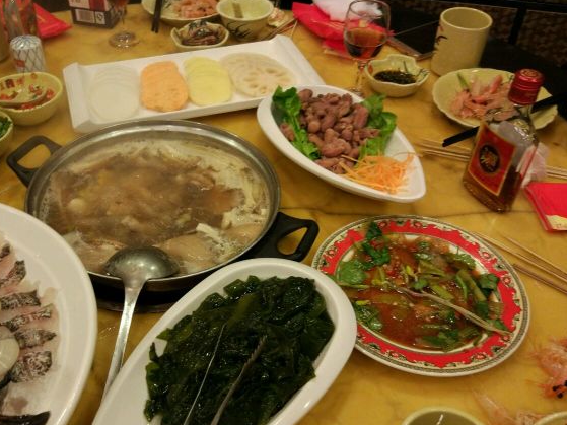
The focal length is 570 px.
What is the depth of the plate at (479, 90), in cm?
84.4
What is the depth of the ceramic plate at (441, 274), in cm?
60.8
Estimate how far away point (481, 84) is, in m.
0.826
